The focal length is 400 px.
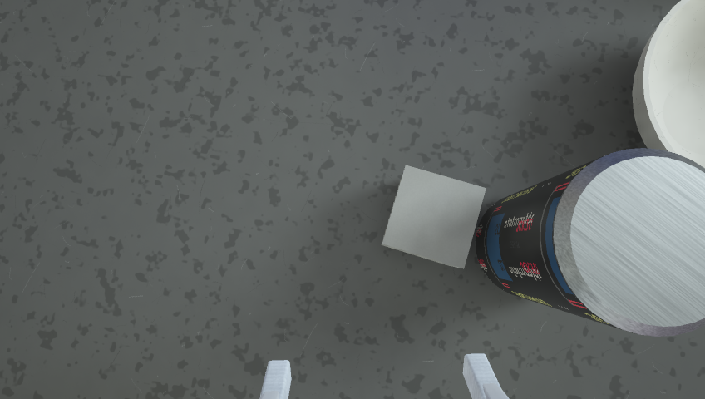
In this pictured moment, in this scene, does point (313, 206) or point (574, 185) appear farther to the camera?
point (313, 206)

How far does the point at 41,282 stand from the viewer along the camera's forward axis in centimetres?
27.3

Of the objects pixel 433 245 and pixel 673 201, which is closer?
pixel 673 201

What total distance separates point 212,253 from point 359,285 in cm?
10.0

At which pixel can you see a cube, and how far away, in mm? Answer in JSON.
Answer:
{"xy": [434, 217], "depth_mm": 219}

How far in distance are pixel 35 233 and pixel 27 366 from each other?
88 millimetres

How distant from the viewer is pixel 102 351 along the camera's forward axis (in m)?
0.27

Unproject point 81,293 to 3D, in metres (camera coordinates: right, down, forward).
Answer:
(-0.182, 0.063, 0.271)

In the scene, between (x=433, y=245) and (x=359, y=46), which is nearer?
(x=433, y=245)

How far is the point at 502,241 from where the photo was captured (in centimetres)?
20.1

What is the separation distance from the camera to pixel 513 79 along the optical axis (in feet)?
0.90

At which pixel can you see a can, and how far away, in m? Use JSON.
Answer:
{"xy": [607, 242], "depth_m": 0.138}

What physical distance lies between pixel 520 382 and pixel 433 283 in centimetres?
7.9

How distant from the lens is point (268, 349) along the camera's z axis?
259mm

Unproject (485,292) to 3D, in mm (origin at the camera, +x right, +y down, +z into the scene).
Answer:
(85, 59, 256)

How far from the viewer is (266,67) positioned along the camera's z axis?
284 millimetres

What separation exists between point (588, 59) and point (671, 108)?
60 mm

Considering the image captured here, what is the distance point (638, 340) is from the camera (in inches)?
9.74

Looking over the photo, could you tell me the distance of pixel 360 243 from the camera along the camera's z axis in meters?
0.27
